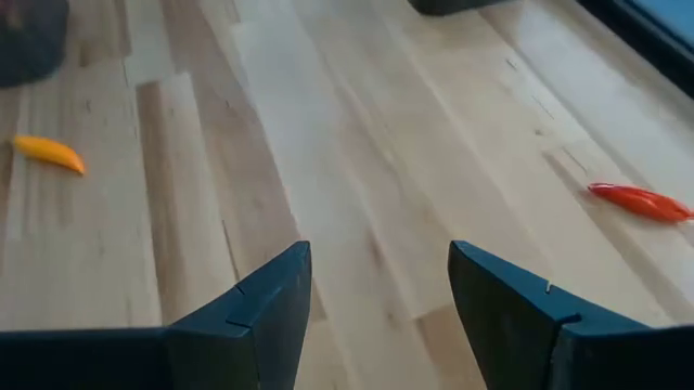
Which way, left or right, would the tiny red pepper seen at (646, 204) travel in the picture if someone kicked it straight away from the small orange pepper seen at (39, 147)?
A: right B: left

A

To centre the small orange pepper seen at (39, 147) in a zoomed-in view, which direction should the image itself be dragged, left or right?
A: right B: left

A

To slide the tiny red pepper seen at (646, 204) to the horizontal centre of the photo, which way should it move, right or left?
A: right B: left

B

